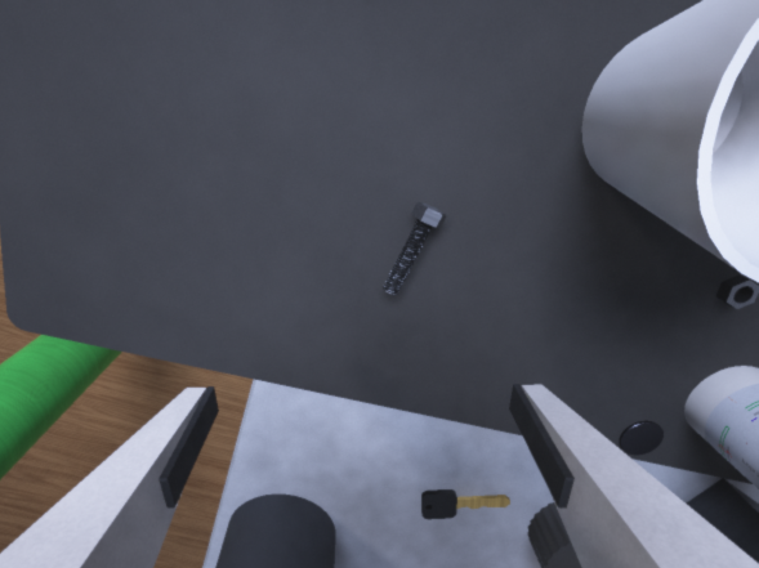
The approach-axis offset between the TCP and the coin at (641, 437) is 8.4cm.
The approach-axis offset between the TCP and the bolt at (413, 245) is 7.5cm.
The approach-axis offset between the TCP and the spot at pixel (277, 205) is 8.4cm.
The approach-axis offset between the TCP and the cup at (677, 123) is 1.5cm.
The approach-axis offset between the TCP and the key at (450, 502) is 8.2cm.
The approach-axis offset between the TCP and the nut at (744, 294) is 8.4cm.
